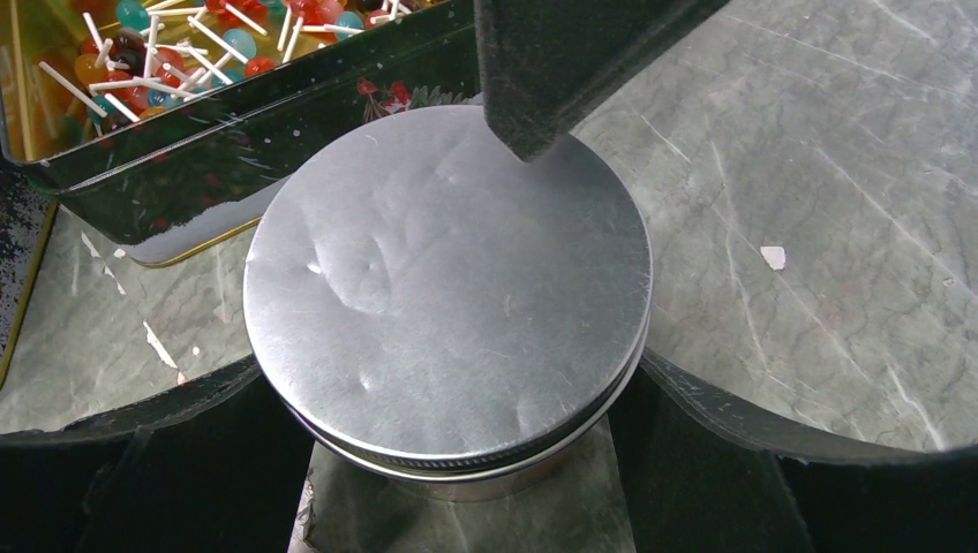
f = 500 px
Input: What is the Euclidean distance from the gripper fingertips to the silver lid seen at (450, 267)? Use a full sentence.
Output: The silver lid seen at (450, 267) sits 5 centimeters from the gripper's fingertips.
